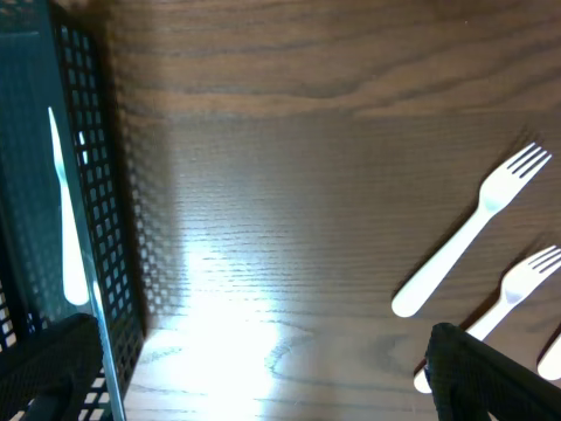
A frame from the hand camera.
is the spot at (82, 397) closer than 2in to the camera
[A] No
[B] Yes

[A]

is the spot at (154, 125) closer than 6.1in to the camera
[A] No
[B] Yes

[A]

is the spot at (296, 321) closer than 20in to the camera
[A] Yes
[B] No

[A]

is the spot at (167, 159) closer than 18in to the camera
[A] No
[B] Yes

[B]

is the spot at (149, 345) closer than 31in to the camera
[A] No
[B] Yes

[B]

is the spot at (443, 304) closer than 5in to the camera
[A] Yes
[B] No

[B]

